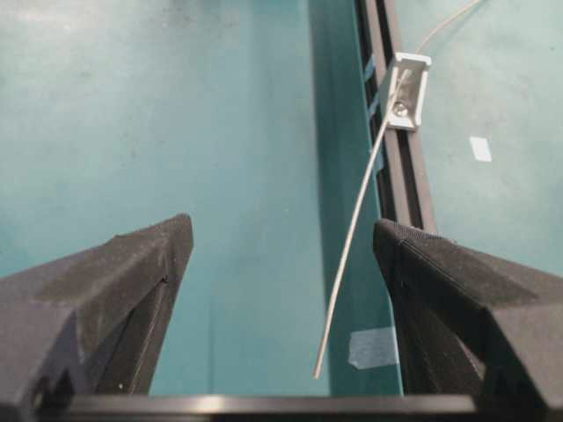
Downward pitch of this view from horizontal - 56 deg
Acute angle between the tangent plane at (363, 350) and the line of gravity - 89 deg
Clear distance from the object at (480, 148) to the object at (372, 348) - 13.2 centimeters
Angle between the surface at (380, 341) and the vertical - 90 deg
